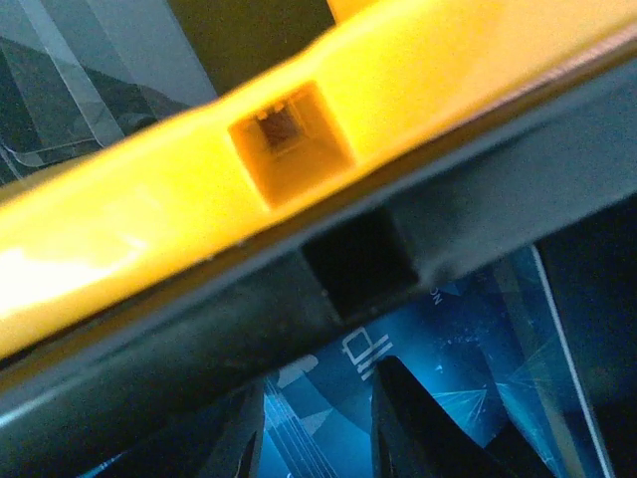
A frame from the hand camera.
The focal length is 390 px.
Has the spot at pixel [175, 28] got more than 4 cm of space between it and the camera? yes
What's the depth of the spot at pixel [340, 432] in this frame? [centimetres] 12.9
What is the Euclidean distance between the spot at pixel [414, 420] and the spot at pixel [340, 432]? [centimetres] 7.6
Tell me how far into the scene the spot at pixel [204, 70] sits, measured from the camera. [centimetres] 9.2
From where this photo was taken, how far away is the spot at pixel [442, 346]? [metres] 0.125
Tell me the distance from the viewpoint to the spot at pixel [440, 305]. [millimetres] 120
